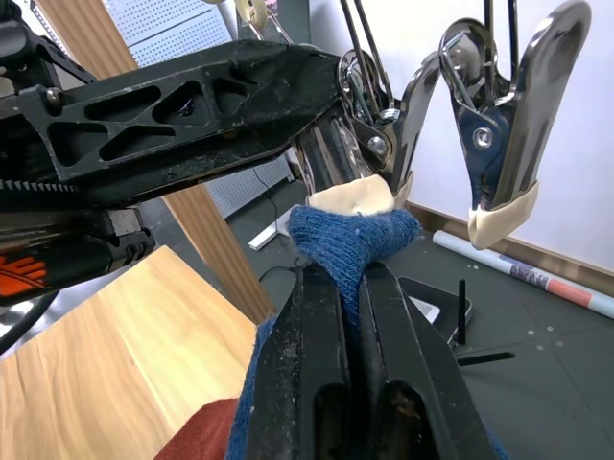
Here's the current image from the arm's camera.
Query: Along the viewing direction, how far away is the blue sock near (354, 236)? Give it in m. Digits only.
Result: 0.086
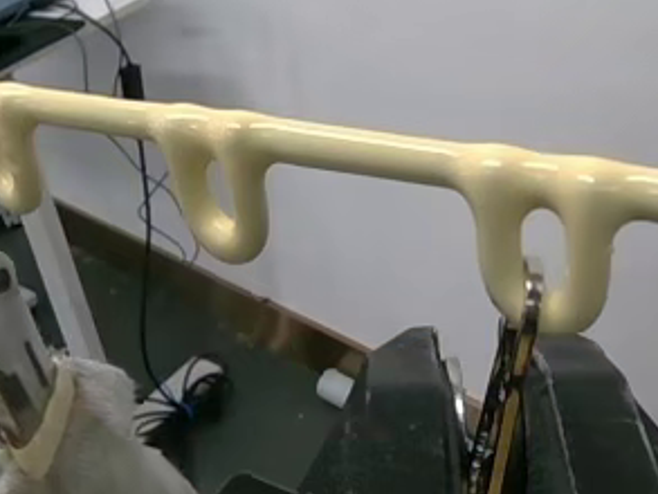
Query: Along the viewing direction, how far away is point (650, 461)? Give it in m. Digits only.
Result: 0.071
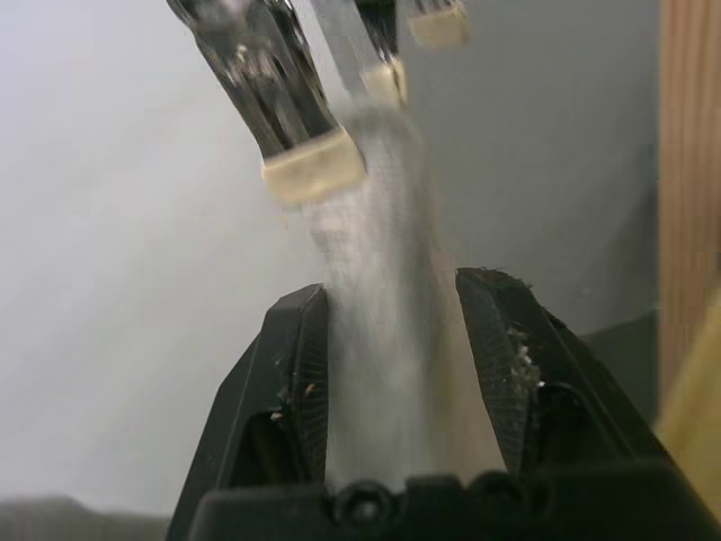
Query: Along the viewing direction, how far away is the light grey sock near (377, 282)? Give it in m. Digits only.
Result: 0.099
